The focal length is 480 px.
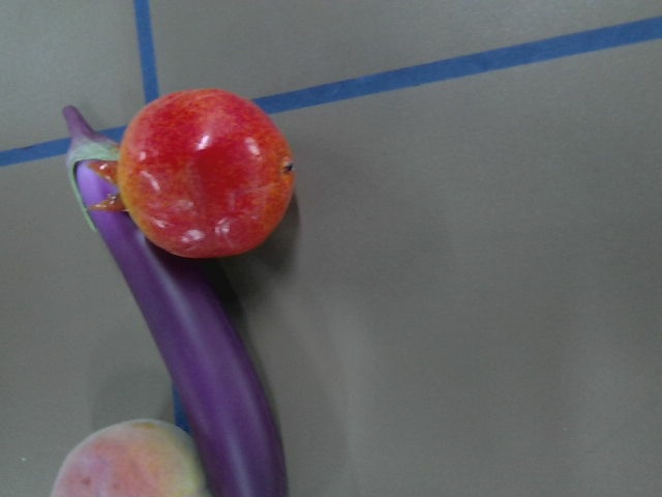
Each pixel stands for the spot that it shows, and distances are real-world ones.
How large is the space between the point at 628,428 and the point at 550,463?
39mm

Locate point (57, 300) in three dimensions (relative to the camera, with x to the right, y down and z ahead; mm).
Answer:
(-171, 34, 298)

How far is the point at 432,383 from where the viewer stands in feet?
0.790

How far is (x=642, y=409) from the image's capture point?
0.218 meters

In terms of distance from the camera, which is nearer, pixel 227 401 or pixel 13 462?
pixel 227 401

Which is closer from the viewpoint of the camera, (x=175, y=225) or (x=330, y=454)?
(x=175, y=225)

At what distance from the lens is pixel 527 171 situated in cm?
23.0

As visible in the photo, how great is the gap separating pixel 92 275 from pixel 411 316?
193mm

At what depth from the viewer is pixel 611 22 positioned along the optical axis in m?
0.221

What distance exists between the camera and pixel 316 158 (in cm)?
25.6

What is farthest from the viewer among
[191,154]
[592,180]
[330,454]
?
[330,454]

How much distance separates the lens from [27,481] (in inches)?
12.01

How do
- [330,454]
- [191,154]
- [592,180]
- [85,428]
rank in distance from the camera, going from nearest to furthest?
[191,154] < [592,180] < [330,454] < [85,428]

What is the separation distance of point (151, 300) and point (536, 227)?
19.3 cm

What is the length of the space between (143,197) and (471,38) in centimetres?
17.4

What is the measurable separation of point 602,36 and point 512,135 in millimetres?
59

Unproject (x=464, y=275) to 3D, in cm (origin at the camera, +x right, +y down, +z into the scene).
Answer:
(6.6, 1.4, 23.7)

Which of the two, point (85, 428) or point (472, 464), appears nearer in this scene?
point (472, 464)

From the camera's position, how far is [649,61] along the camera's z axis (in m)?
0.217

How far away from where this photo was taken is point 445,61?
240 mm

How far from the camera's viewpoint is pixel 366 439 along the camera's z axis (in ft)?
0.816

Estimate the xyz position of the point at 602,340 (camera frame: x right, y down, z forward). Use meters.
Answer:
(0.126, 0.043, 0.222)

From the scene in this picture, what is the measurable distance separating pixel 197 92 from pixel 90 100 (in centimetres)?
12.5
